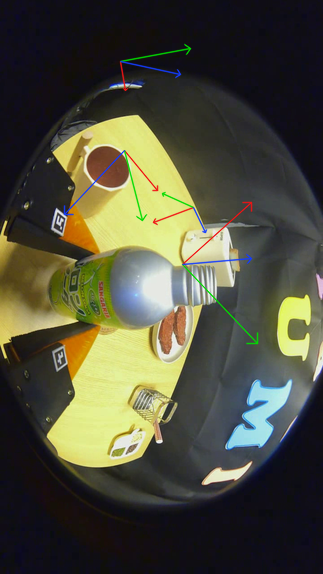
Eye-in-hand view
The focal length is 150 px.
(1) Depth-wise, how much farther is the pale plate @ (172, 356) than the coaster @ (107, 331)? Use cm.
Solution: 16.9 centimeters
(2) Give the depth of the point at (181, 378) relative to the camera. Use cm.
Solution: 55.4 centimeters
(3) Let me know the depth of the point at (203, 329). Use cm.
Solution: 63.7 centimeters
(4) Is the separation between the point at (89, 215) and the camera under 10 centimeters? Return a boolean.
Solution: False
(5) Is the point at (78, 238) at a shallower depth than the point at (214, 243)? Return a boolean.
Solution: True
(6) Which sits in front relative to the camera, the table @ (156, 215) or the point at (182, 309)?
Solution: The table @ (156, 215)
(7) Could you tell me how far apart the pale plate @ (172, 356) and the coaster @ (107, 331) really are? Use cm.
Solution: 26.4 centimeters
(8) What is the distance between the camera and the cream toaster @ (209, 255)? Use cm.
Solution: 40.0 centimeters
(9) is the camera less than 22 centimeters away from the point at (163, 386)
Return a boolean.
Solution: False
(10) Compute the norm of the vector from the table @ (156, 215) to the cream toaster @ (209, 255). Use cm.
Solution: 21.0 centimeters
